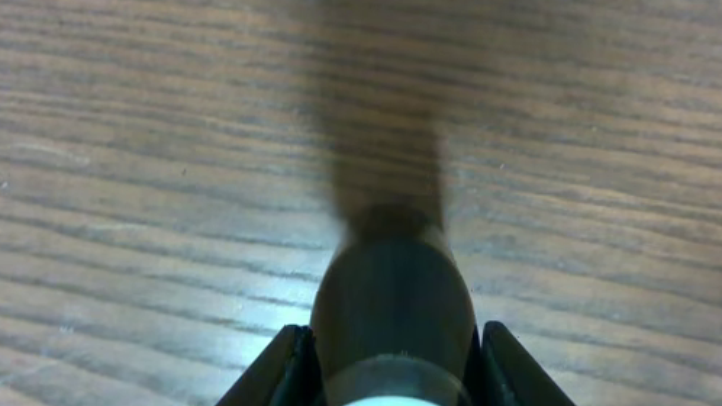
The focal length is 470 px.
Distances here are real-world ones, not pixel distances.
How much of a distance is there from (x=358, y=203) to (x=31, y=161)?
106 mm

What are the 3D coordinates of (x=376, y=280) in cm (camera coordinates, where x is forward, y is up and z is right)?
(9.0, -1.5, 0.3)

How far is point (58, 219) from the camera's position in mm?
157

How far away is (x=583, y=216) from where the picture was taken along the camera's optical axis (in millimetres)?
147

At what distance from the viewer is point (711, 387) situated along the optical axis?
15.5 cm

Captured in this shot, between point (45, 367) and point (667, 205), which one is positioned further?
point (45, 367)

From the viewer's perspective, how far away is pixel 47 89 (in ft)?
0.490

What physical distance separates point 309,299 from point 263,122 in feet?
0.194

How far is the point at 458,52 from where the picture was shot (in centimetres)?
14.1

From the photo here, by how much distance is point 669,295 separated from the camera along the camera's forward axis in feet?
0.493

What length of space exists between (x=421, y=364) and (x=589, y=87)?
0.359 ft

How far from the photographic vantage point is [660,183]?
14.4 centimetres

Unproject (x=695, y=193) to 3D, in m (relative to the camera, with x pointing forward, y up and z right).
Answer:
(0.144, 0.003, 0.107)

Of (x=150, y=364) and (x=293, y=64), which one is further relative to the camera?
(x=150, y=364)

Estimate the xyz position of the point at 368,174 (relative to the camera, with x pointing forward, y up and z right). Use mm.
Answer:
(149, 9, 3)

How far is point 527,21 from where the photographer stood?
138 millimetres

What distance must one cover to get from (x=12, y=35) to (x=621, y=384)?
22.6 centimetres

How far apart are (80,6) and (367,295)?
13.0 cm

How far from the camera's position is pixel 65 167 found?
0.154 meters

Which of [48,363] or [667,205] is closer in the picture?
[667,205]

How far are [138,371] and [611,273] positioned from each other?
16.1 cm
